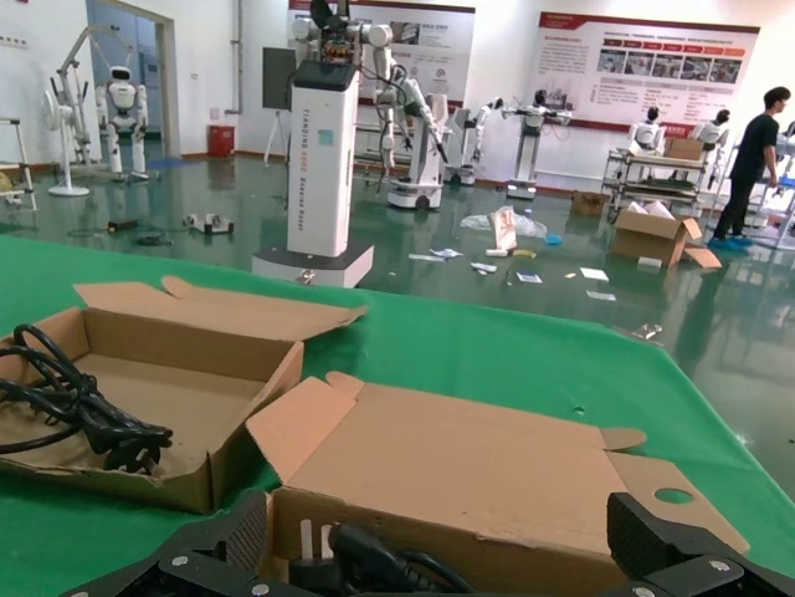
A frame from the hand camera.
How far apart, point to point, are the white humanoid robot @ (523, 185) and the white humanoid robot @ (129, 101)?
Approximately 4911 millimetres
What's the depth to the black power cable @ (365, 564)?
Approximately 257 millimetres
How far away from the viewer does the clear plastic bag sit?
Approximately 5060 millimetres
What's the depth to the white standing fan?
Approximately 4726 millimetres
